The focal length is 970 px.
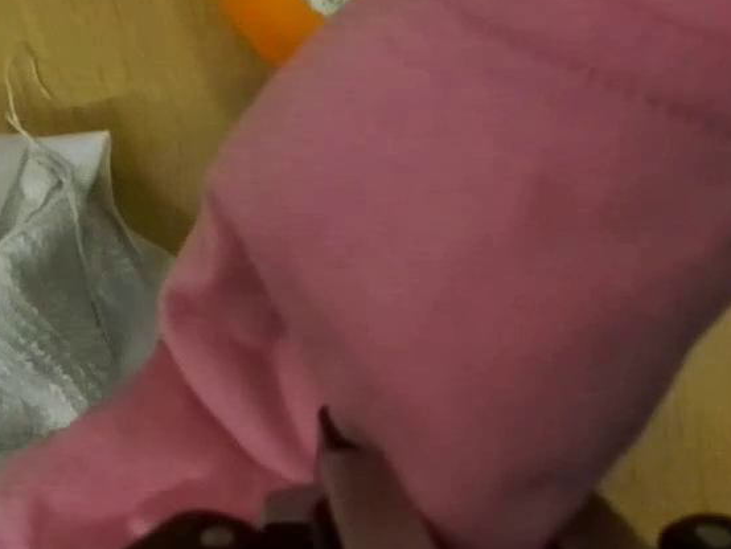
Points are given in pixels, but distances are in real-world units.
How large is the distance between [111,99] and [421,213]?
0.648ft

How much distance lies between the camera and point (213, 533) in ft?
0.36

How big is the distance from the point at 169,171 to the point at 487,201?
0.20 m

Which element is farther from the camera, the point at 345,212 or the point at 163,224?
the point at 163,224

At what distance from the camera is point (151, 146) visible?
0.30m

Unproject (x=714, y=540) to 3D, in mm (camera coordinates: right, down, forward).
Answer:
(38, 30, 113)

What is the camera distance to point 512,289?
116mm

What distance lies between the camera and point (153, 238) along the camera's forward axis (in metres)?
0.31

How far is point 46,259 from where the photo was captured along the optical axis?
273 mm

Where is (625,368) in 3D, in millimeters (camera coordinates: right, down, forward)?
(29, 11, 116)

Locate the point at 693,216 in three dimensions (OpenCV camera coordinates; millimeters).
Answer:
(36, -6, 114)

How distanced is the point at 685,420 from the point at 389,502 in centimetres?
22.2

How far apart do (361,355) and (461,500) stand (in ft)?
0.07

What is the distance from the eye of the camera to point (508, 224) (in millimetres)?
117

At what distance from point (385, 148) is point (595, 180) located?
27mm

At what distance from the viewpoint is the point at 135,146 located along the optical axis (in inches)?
11.76

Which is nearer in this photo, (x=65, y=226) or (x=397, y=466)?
(x=397, y=466)

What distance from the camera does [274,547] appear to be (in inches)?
4.41

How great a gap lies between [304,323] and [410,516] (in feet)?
0.11

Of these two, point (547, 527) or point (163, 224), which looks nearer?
point (547, 527)

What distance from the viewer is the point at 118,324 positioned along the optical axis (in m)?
0.29
